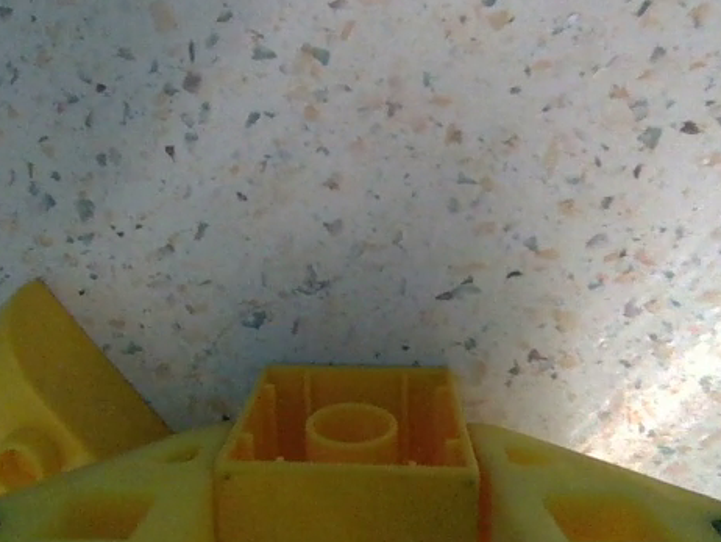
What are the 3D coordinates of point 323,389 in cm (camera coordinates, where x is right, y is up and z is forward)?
(-0.6, -1.9, 9.7)

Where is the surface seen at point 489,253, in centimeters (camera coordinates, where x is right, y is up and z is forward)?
(2.0, 0.3, 9.7)

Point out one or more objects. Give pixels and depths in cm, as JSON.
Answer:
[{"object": "yellow lego", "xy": [350, 484], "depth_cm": 7.2}]

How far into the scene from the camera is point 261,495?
0.238 feet

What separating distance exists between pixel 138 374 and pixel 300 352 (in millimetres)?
30

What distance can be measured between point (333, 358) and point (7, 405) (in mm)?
51

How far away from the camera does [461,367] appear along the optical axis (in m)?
0.102

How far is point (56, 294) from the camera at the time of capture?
10.7 centimetres

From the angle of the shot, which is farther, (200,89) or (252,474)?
(200,89)

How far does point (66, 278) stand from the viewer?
0.106 meters

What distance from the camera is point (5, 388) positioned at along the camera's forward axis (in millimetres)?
91

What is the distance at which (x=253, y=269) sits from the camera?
102 millimetres

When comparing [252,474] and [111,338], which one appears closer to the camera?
[252,474]

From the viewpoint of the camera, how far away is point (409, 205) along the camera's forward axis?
3.81 inches

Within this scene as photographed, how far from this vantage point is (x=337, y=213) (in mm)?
98

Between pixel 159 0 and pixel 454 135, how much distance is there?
0.169 feet

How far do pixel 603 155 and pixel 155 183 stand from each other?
7.2cm
